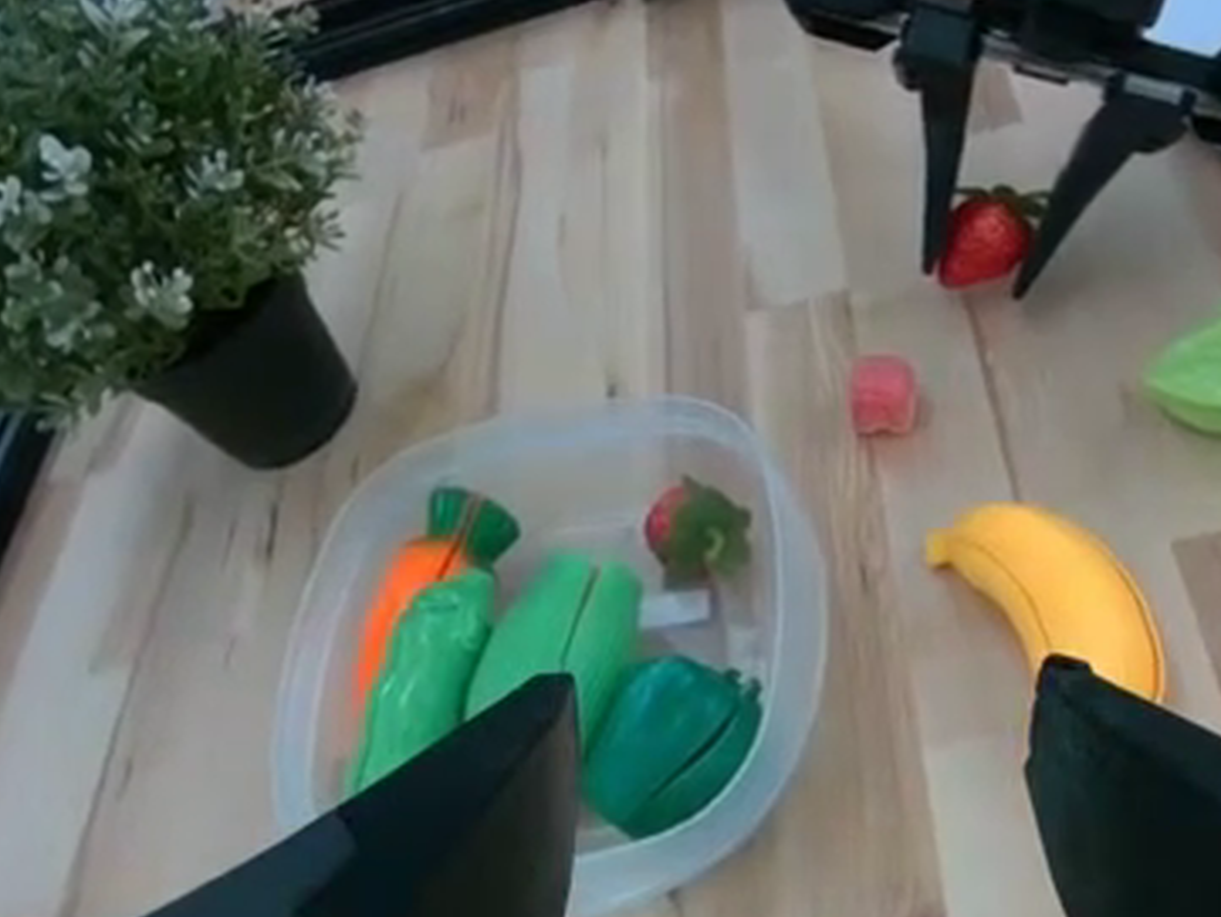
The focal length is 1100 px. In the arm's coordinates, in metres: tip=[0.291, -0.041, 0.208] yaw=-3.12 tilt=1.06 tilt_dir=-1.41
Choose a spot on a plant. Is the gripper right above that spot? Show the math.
Plant: pixel (69, 130)
Going straight down, the gripper lands: below the image
Error right in the image: about -0.221 m
Error up in the image: about 0.257 m
Image right, in the arm's axes = (cos(yaw), sin(yaw)) = (cos(-3.12), sin(-3.12)) = (-1.000, -0.022)
Image up, in the arm's axes = (-sin(yaw), cos(yaw)) = (0.022, -1.000)
Move = error right * image right + error up * image up = -0.221 * (-1.000, -0.022) + 0.257 * (0.022, -1.000) = (0.227, -0.252) m
New position = tip + move = (0.291, -0.041) + (0.227, -0.252) = (0.518, -0.293) m
Distance to move = sqrt(0.227^2 + (-0.252)^2) = 0.339 m
Lined up (within 0.02 m)? 0.339 >= 0.02, so no
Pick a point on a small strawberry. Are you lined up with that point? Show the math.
Small strawberry: pixel (695, 519)
Going straight down, the gripper lands: below the image
Error right in the image: about -0.054 m
Error up in the image: about 0.175 m
Image right, in the arm's axes = (cos(yaw), sin(yaw)) = (cos(-3.12), sin(-3.12)) = (-1.000, -0.022)
Image up, in the arm's axes = (-sin(yaw), cos(yaw)) = (0.022, -1.000)
Move = error right * image right + error up * image up = -0.054 * (-1.000, -0.022) + 0.175 * (0.022, -1.000) = (0.058, -0.174) m
New position = tip + move = (0.291, -0.041) + (0.058, -0.174) = (0.349, -0.215) m
Distance to move = sqrt(0.058^2 + (-0.174)^2) = 0.183 m
Lined up (within 0.02 m)? 0.183 >= 0.02, so no
